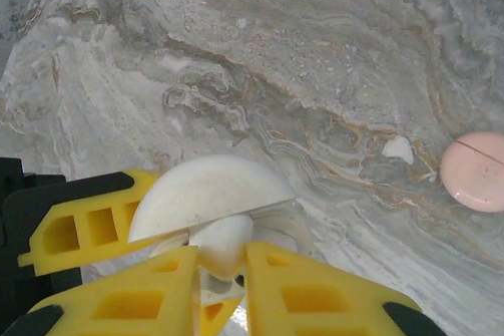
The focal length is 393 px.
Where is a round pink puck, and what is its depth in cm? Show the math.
Position in the image: (488, 170)
Edge pixels: (488, 132), (488, 212)
Span in the image = 212 − 132 = 80 px
Actual span ≈ 4.9 cm
Depth = focal length × actual span ÷ span in the image = 393 × 4.9 ÷ 80 = 24.1 cm
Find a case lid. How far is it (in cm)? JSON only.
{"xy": [208, 187], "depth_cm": 10.0}
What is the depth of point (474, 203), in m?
0.239
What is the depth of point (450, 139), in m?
0.267
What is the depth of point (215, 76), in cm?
37.5
